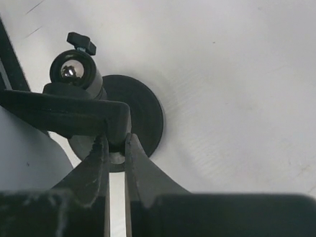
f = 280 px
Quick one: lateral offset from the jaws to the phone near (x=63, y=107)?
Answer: 2.7cm left.
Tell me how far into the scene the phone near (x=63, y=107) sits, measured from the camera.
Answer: About 13.7cm.
